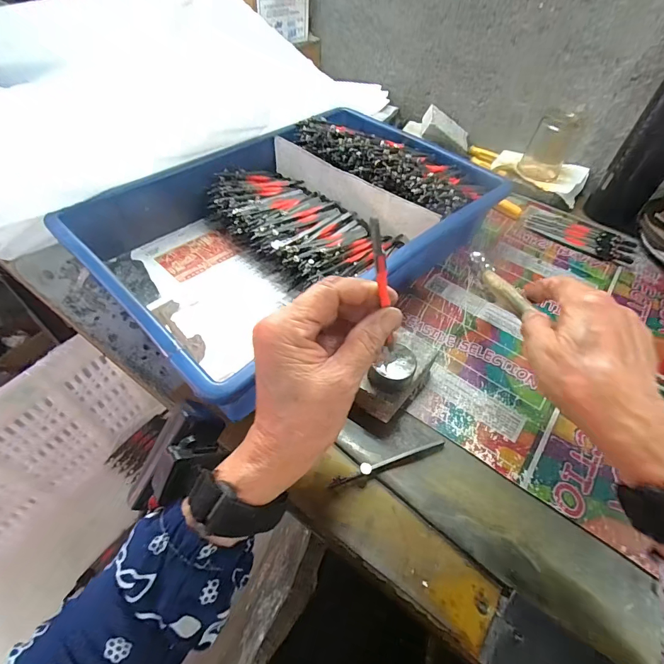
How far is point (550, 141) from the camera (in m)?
0.522
